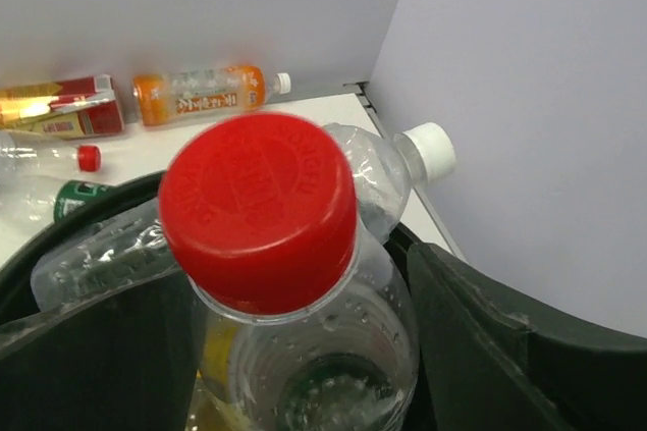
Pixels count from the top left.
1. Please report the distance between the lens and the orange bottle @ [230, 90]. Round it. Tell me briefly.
61 centimeters from the camera.
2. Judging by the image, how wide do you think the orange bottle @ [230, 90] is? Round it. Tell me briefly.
My estimate is 6 centimeters.
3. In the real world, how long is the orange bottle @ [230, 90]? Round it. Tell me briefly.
It's 21 centimeters long.
